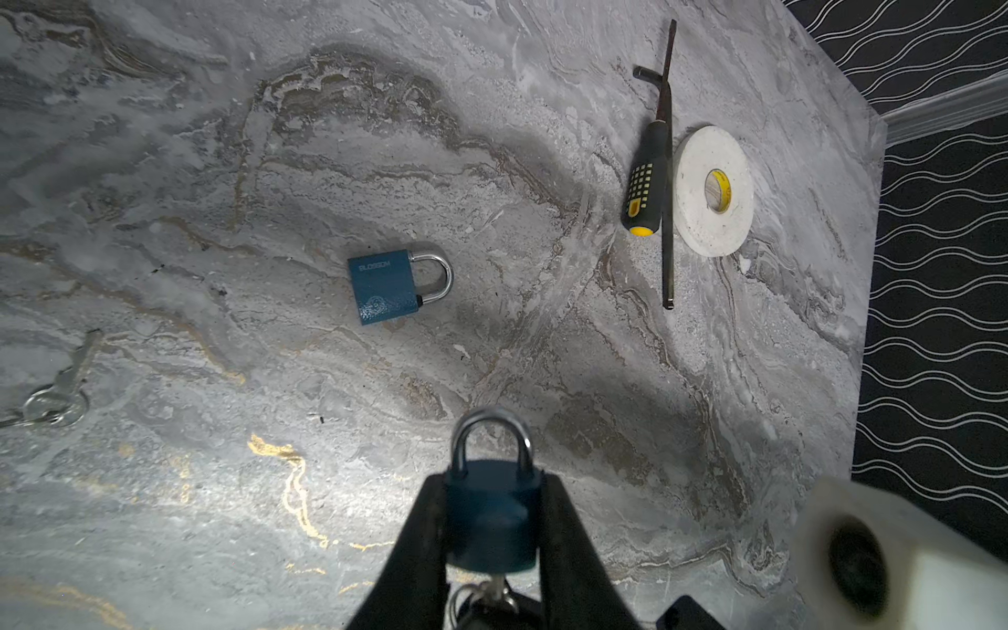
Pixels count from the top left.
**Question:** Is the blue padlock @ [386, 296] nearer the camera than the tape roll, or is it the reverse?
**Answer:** In the comparison between the blue padlock @ [386, 296] and the tape roll, the closer to the camera is the blue padlock.

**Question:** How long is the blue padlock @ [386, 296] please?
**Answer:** In the real world, the longest dimension of the blue padlock @ [386, 296] is about 2.4 inches.

